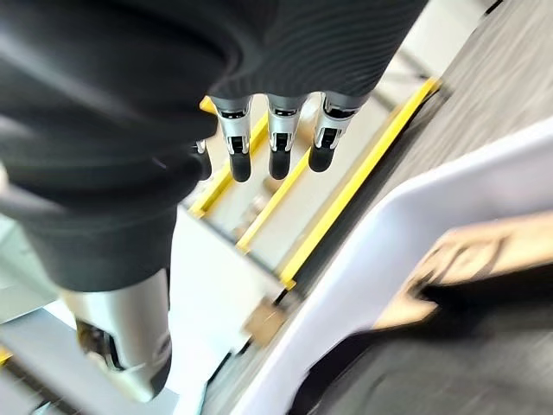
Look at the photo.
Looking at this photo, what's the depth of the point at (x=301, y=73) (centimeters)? Depth: 7.8 cm.
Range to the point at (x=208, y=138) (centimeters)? Looks like 7.2 cm.
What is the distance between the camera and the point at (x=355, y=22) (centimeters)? The camera is 6.3 cm from the point at (x=355, y=22).
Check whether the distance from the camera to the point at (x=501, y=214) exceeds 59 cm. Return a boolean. False
